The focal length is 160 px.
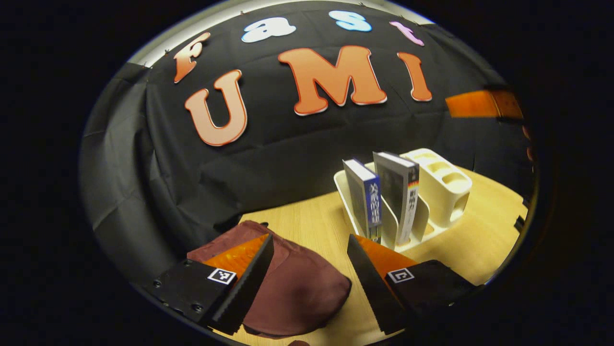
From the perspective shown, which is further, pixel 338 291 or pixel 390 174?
pixel 390 174

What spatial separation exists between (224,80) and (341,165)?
62.9 centimetres

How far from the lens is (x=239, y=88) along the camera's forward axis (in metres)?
0.437

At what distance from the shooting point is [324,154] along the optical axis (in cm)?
59.8

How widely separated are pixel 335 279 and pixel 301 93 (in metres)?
0.621

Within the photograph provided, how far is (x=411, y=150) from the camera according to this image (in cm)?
61.4

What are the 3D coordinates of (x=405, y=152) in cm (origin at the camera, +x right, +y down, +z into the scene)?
(47.8, -13.1, 61.6)

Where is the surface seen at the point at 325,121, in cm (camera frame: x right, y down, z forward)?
(7.4, -23.1, 52.8)

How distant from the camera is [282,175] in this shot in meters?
0.633

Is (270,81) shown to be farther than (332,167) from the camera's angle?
No

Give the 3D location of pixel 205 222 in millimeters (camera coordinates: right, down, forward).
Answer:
(-469, 240, 574)

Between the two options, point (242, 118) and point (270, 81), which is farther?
point (242, 118)

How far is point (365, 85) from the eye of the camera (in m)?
0.455

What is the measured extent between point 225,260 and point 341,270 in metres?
0.347

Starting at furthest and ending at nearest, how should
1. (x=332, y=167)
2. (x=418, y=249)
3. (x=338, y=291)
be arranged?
(x=332, y=167) → (x=418, y=249) → (x=338, y=291)

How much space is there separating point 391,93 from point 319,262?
72.0 centimetres

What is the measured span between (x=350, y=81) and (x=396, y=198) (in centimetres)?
48.1

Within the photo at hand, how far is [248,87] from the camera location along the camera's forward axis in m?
0.440

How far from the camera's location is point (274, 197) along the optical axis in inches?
27.27

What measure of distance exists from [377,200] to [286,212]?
0.482 metres

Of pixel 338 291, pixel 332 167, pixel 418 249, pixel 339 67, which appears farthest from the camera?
pixel 332 167

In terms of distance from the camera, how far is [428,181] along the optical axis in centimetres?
34.5

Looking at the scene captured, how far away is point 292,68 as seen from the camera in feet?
1.364
